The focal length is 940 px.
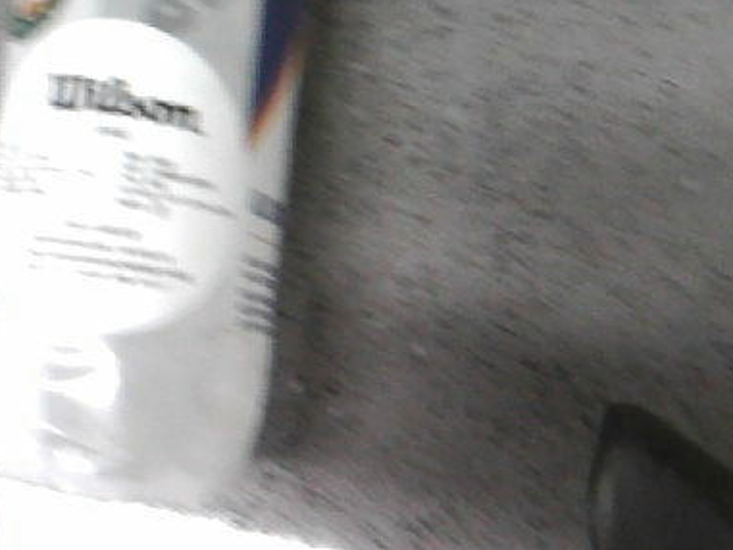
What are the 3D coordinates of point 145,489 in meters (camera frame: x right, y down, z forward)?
(-0.051, 0.049, 0.216)

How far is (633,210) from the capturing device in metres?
0.276

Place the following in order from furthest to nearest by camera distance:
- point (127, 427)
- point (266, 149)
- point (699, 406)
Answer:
point (699, 406) → point (266, 149) → point (127, 427)

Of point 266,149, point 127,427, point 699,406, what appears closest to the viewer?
point 127,427

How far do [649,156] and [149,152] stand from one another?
0.476ft

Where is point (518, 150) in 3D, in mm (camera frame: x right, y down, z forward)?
(44, -36, 279)

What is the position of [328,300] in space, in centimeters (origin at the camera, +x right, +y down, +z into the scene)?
(-1.1, 0.8, 27.6)

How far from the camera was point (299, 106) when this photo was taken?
28.4cm

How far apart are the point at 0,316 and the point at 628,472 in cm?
15.7

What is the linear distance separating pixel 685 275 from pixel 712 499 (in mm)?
191

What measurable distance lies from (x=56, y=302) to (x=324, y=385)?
0.290 ft

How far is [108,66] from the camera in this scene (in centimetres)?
21.6

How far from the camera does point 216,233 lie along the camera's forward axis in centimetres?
22.2

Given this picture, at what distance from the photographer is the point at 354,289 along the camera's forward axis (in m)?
0.276

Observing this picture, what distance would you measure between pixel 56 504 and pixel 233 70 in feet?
0.445

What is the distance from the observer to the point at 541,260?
0.275 m

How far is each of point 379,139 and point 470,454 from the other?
0.308ft

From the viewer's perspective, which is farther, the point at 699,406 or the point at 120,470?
the point at 699,406

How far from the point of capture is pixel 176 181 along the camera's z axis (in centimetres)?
21.7

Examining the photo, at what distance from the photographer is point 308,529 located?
0.877 feet

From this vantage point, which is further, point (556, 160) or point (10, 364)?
point (556, 160)

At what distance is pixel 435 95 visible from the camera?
0.282 m

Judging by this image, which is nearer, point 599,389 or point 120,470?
point 120,470
